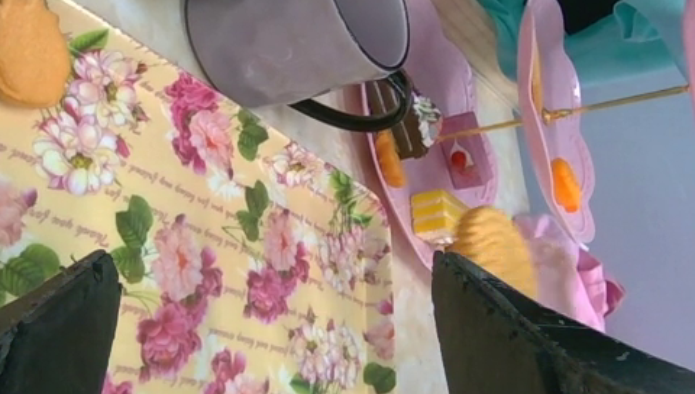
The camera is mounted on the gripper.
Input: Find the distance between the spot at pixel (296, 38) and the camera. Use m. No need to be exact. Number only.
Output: 0.28
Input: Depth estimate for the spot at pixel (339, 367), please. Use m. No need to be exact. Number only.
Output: 0.37
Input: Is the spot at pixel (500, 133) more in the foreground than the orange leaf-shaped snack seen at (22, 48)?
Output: No.
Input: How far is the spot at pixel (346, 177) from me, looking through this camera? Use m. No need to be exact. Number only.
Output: 0.39
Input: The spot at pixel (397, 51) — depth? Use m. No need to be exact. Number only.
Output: 0.32
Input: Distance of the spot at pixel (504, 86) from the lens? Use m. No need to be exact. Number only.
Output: 0.79
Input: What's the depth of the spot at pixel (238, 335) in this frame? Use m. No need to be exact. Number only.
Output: 0.29
